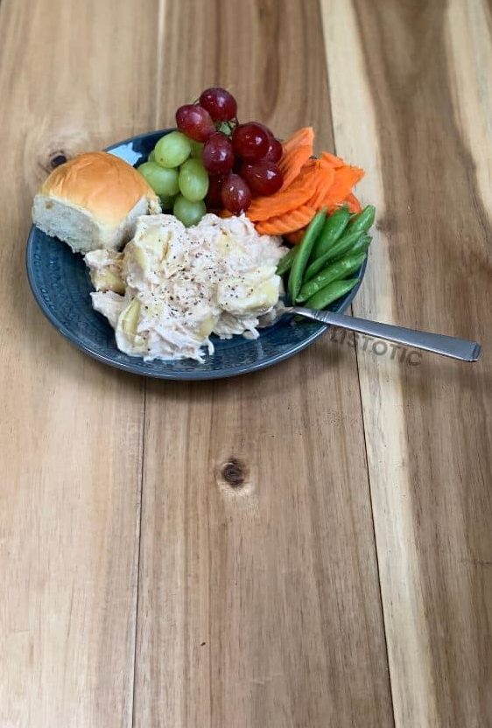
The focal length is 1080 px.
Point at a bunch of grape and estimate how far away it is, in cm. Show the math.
Pixel: (214, 160)
Endpoints: (151, 185), (273, 136)
Span in pixels = √((273 − 151)² + (185 − 136)²) = 131 px
True span ≈ 8.6 cm
Depth = focal length × true span / span in pixels = 1080 × 8.6 / 131 = 70.9 cm
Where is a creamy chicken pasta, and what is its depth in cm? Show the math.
Pixel: (186, 284)
Endpoints: (94, 305), (286, 251)
Span in pixels = √((286 − 94)² + (305 − 251)²) = 199 px
True span ≈ 12.3 cm
Depth = focal length × true span / span in pixels = 1080 × 12.3 / 199 = 66.8 cm
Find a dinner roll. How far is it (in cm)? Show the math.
Pixel: (93, 202)
Endpoints: (32, 213), (152, 191)
Span in pixels = √((152 − 32)² + (213 − 191)²) = 122 px
True span ≈ 7.7 cm
Depth = focal length × true span / span in pixels = 1080 × 7.7 / 122 = 68.2 cm
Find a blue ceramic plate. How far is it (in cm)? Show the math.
Pixel: (97, 334)
Endpoints: (26, 261), (286, 358)
Span in pixels = √((286 − 26)² + (358 − 261)²) = 278 px
True span ≈ 17.2 cm
Depth = focal length × true span / span in pixels = 1080 × 17.2 / 278 = 66.8 cm
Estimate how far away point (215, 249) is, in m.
0.676
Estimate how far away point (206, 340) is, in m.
0.666
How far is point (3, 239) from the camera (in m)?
0.749
